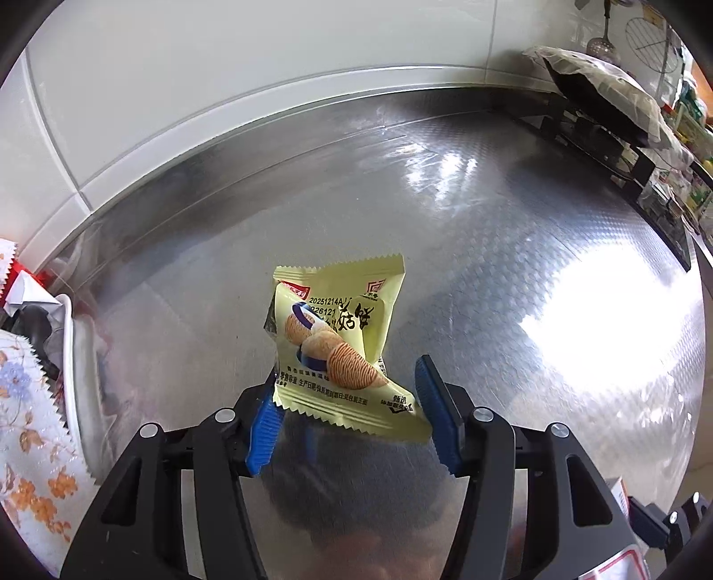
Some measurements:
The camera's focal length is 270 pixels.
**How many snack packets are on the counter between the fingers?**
There is one snack packet between the fingers.

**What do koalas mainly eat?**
Koalas mainly eat eucalyptus leaves.

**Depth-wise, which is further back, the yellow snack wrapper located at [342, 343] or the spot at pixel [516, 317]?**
spot at pixel [516, 317]

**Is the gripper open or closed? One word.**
Open

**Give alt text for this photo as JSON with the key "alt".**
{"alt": "A small packaged snack between black gripper fingers above a shiny metal counter"}

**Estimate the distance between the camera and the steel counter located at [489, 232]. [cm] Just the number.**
20.1

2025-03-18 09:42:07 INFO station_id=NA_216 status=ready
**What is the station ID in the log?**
It is NA_216.

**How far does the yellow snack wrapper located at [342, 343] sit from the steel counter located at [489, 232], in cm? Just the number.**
16.7

